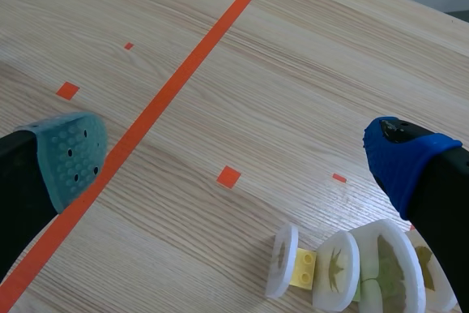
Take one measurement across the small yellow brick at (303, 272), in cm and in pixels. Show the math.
Real size ≈ 3.4 cm
Edges: (300, 287), (308, 249)
Size in pixels = sqrt((308 - 300)^2 + (287 - 249)^2) = 39 px
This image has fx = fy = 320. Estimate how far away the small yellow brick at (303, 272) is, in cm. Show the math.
Distance = focal length * real size / size in pixels = 320 * 3.4 / 39 = 27.9 cm
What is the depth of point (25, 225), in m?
0.08
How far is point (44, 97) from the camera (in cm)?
36.1
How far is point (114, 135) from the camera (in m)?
0.35
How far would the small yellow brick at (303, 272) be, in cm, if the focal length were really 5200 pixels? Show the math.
Distance = focal length * real size / size in pixels = 5200 * 3.4 / 39 = 453.3 cm
